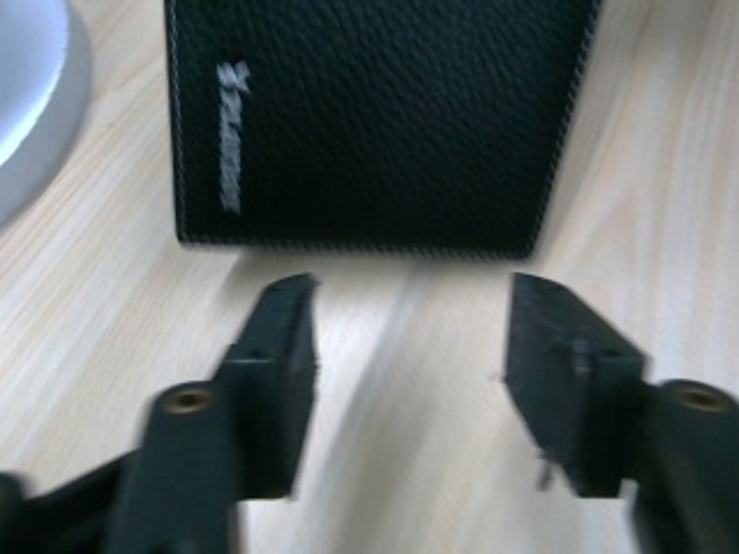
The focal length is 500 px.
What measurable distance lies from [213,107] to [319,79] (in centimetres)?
2.7

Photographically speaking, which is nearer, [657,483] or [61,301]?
[657,483]

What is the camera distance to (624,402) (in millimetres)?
72

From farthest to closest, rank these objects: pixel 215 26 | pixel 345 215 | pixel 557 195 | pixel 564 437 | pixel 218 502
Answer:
pixel 557 195
pixel 345 215
pixel 215 26
pixel 564 437
pixel 218 502

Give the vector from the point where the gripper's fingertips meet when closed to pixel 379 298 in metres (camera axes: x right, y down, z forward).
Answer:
(-0.007, -0.001, 0.035)

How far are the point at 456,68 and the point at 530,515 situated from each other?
0.114 meters

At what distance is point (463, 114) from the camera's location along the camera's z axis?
0.427 ft

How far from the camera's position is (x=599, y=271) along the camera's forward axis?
150 mm

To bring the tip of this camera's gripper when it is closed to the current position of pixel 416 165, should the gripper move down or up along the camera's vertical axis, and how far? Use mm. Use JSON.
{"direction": "up", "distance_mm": 37}

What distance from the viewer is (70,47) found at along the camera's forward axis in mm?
177

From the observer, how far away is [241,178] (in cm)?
13.2

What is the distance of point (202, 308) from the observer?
0.149 meters

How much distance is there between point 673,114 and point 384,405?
14.1 centimetres

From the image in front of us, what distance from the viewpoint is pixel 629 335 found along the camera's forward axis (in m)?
0.141

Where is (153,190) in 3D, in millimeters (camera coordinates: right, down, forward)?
(-72, -29, 166)

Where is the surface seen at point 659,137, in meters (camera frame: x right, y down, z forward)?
(0.098, -0.047, 0.168)

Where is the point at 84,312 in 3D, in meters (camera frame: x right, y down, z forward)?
(-0.085, 0.011, 0.150)

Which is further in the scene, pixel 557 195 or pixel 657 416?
pixel 557 195

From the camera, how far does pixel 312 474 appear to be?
0.130 metres

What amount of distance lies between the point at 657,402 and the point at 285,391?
0.053 metres

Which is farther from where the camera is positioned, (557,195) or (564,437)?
(557,195)

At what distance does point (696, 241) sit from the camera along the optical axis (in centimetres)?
15.2

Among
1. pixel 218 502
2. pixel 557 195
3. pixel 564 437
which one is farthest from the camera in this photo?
pixel 557 195

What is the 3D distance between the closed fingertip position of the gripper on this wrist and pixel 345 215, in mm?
38

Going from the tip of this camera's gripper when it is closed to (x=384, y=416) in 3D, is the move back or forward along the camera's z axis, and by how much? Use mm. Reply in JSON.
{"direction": "forward", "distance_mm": 21}

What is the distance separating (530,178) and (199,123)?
3.48 inches

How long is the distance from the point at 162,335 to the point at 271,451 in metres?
0.084
